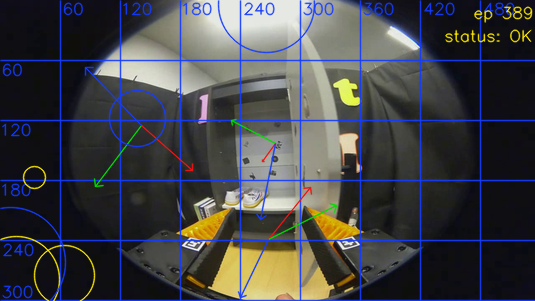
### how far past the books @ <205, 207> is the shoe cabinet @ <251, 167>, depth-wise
7.0 in

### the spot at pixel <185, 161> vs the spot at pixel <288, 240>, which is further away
the spot at pixel <185, 161>

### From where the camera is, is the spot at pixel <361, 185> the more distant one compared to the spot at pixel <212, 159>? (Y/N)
Y

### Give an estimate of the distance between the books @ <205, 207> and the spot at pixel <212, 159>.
13.0 in

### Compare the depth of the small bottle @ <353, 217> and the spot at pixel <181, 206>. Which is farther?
the spot at pixel <181, 206>

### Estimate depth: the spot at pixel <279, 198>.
24.8 in

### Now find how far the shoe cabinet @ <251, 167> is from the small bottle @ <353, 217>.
26.6 in

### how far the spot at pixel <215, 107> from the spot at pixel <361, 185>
41.0 in

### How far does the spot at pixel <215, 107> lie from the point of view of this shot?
22.2 in

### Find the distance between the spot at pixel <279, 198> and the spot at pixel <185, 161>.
31.8 in

